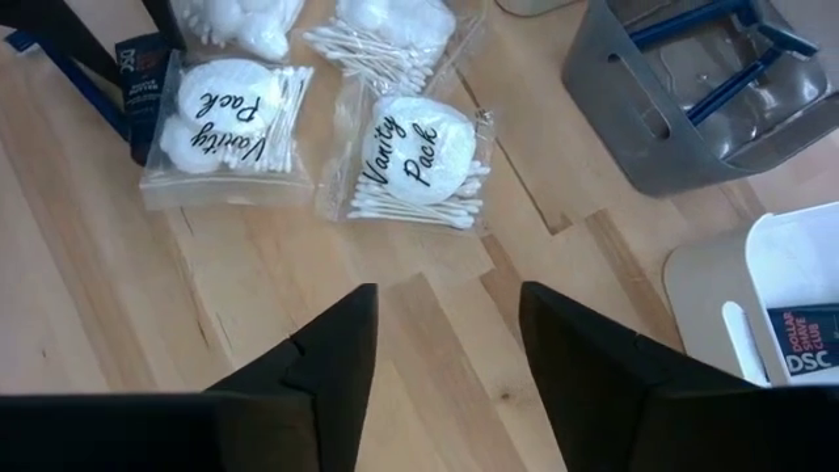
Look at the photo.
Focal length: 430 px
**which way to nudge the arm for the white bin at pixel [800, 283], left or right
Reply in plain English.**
The white bin at pixel [800, 283] lies to the gripper's right.

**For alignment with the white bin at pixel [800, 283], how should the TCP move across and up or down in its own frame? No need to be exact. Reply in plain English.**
The in-plane displacement from the gripper axis to the white bin at pixel [800, 283] amounts to 24 centimetres to the right and 7 centimetres down.

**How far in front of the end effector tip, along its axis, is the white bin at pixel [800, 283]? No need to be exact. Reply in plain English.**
In the pointing direction, the distance still to close between the jaws and the white bin at pixel [800, 283] is 15 centimetres.

